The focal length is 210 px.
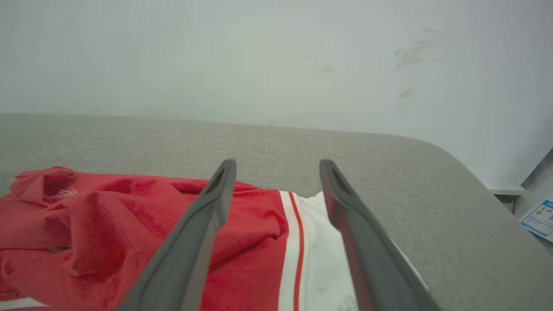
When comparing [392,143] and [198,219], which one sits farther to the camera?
[392,143]

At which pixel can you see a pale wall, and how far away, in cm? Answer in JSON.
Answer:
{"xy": [259, 64], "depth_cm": 51.7}

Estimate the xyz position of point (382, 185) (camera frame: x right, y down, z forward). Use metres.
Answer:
(0.139, 0.042, 0.272)

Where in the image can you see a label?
[538,218]

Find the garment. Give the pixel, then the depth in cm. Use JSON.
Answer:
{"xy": [108, 225], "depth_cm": 13.0}

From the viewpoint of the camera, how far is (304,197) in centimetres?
24.3

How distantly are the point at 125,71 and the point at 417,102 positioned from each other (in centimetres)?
77.2

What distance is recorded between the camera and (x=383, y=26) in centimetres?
45.3

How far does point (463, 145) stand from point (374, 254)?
747 mm

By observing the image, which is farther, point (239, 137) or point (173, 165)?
point (239, 137)

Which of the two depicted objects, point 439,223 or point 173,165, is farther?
point 173,165

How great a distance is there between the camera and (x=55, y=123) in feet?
1.252

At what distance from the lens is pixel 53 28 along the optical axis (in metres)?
0.497

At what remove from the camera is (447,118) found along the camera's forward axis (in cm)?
55.6

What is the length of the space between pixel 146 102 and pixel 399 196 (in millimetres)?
650

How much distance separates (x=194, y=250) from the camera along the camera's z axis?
0.217 feet

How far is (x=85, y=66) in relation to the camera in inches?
21.56

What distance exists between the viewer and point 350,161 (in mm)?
310

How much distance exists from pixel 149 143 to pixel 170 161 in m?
0.071

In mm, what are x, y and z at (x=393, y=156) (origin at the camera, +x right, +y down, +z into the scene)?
(189, 6, 333)
